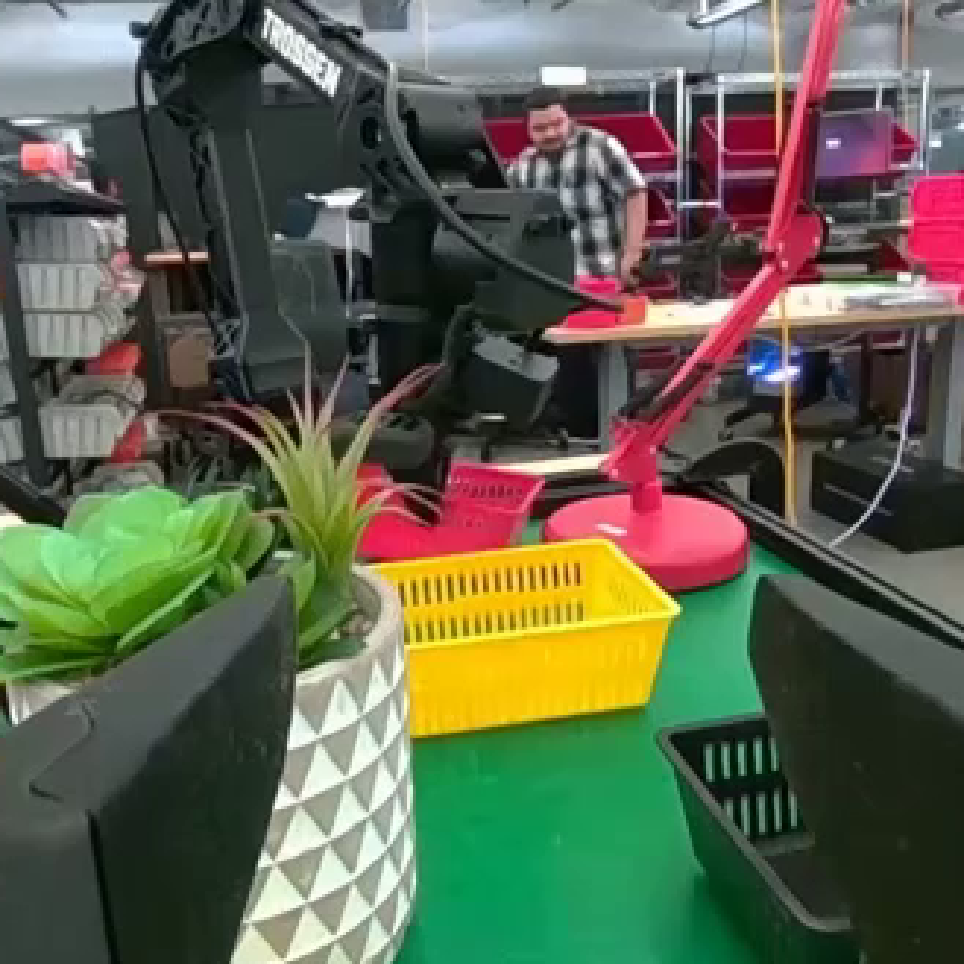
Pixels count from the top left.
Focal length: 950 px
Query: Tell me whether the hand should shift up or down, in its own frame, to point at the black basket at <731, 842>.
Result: down
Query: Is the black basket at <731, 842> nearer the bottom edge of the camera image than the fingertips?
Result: yes
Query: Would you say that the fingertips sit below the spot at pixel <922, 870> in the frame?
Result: no
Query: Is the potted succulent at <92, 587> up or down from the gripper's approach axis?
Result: down
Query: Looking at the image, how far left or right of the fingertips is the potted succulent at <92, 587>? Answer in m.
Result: left by 0.115 m
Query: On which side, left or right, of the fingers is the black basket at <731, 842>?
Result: right
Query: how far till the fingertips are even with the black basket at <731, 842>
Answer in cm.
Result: about 16.6 cm
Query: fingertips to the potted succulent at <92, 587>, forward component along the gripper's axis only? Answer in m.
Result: about 0.160 m
